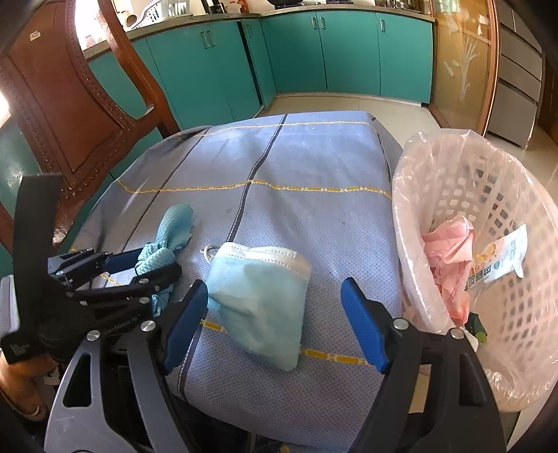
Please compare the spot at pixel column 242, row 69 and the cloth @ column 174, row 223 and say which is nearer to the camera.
The cloth @ column 174, row 223
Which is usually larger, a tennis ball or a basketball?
A basketball.
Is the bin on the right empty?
No, it has items inside.
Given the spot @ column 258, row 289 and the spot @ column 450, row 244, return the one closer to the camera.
The spot @ column 258, row 289
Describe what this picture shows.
Two black gripper fingers reach towards a crumpled light blue item on a grey surface with yellow lines, with a pale bin on the right, a hand holding a black device on the left and green cabinets behind.
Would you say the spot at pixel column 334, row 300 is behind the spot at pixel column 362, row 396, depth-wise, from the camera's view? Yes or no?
Yes
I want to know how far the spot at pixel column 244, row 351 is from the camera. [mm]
133 mm
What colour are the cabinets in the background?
Green, or teal.
